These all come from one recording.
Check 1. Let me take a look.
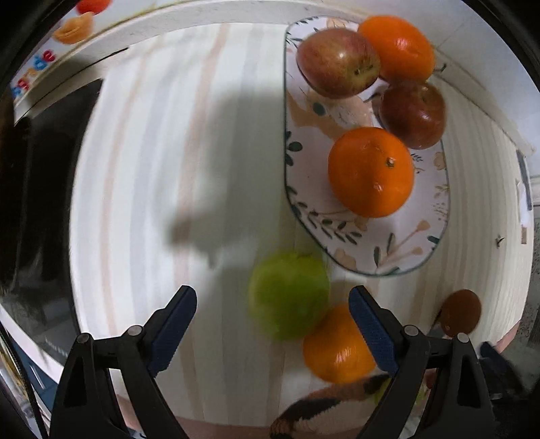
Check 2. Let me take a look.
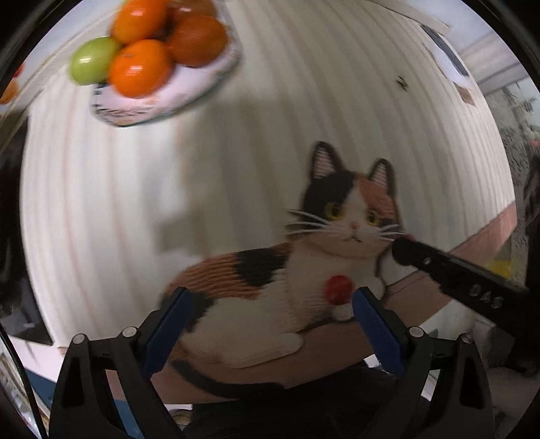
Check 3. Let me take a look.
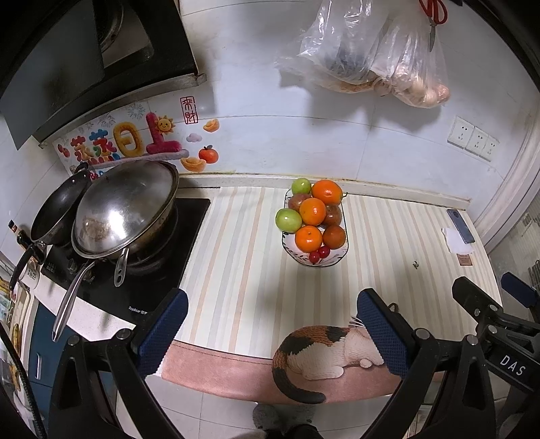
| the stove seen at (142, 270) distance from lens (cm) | 43.7 |
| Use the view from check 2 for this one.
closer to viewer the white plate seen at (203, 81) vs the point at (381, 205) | white plate seen at (203, 81) |
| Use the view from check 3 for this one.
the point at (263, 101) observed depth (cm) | 42.5 |
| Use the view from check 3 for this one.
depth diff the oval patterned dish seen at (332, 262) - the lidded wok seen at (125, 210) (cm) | 9.5 |
